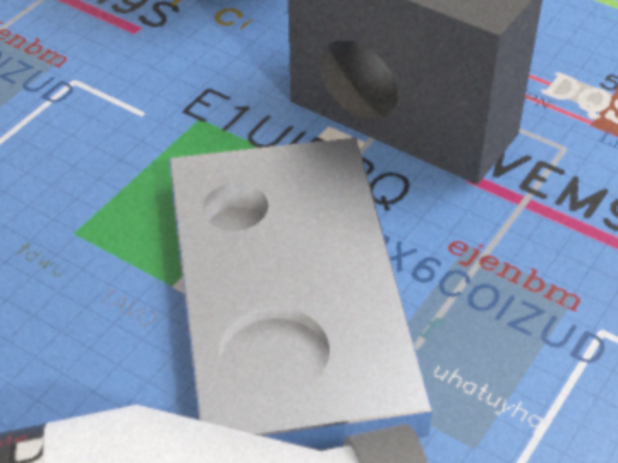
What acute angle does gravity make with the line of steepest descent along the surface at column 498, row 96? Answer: 0°
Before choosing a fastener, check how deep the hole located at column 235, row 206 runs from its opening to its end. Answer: 1.0 cm
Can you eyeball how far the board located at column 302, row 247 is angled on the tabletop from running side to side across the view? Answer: 81°
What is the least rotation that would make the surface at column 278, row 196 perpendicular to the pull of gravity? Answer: 0°
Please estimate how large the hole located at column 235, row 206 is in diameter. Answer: 1.9 cm
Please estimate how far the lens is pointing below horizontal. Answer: 47°
